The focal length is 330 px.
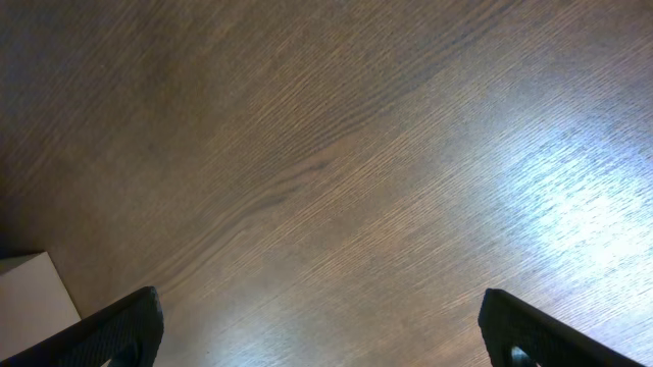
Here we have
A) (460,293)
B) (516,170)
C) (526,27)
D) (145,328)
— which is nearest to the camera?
(145,328)

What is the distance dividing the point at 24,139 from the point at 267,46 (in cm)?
25.1

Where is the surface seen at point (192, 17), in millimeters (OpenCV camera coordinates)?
(-104, -131, 261)

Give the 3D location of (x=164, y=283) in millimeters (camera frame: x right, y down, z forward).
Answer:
(-166, 107, 345)

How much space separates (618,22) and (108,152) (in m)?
0.424

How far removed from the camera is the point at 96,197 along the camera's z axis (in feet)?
1.052

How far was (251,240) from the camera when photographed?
318 millimetres

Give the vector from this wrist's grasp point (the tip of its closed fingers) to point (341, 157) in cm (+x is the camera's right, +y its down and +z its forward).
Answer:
(1.5, -5.6, 19.0)

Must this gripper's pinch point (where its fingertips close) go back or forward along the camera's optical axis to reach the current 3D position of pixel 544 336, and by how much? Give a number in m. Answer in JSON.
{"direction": "back", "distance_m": 0.026}

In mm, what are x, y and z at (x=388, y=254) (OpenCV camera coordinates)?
(60, 67, 309)

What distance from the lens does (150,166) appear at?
11.99 inches

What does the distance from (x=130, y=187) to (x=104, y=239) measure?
7.0cm

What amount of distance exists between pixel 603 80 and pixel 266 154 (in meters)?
0.269

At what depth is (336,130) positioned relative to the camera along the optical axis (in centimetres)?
27.8

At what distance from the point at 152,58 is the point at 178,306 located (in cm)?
24.9

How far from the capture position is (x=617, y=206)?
27.4cm

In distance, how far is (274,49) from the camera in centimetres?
26.2

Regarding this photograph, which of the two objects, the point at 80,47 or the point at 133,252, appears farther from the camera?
the point at 133,252

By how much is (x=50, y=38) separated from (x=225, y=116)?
161 millimetres

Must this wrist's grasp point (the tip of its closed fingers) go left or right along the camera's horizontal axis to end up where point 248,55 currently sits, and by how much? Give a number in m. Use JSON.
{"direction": "left", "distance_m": 0.060}

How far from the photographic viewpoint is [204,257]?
12.98 inches

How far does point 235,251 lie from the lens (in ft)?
1.063

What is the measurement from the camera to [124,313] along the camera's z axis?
0.251ft

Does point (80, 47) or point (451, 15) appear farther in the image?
point (80, 47)

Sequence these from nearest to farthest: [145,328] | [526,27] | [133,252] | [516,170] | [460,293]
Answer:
[145,328] → [526,27] → [516,170] → [460,293] → [133,252]

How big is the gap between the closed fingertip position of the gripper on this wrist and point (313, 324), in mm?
272

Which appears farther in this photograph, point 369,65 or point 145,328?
point 369,65
